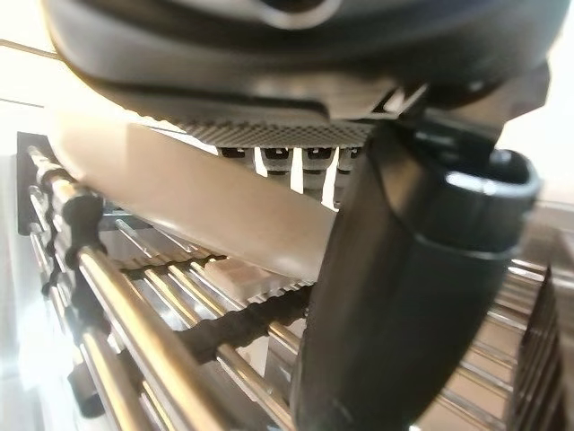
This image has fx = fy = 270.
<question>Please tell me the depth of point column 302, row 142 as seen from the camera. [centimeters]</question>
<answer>about 8 centimeters</answer>
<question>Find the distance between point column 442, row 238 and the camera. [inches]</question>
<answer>about 2 inches</answer>
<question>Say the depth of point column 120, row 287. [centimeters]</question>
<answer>about 9 centimeters</answer>
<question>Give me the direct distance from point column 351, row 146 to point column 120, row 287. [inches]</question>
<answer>about 3 inches</answer>
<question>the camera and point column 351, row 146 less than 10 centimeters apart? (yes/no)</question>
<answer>yes</answer>
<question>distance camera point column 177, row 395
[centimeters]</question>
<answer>about 6 centimeters</answer>
